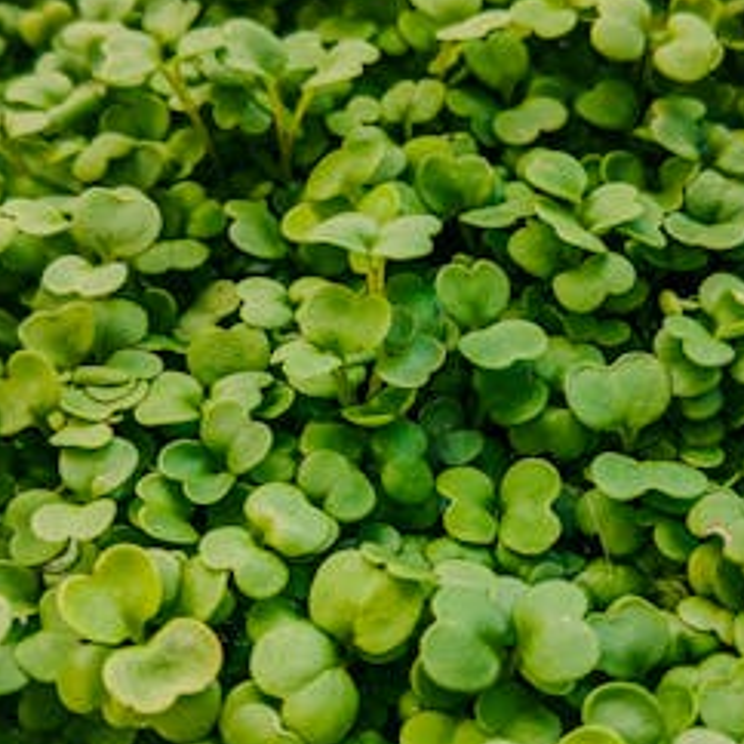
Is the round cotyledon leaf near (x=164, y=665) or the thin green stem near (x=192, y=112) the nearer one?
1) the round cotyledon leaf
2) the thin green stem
1
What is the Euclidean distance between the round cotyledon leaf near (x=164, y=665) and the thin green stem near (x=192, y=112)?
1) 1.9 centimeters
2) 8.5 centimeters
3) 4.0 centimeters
2
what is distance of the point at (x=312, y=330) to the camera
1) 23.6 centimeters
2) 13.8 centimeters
1
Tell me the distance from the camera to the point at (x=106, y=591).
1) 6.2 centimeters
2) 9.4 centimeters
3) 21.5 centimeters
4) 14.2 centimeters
3
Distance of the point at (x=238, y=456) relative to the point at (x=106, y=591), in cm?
2.5 centimeters
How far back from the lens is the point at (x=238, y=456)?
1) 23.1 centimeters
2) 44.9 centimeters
1
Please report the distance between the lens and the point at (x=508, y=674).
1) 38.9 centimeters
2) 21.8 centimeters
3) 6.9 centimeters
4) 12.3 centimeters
2
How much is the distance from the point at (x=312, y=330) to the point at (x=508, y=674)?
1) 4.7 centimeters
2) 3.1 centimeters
1
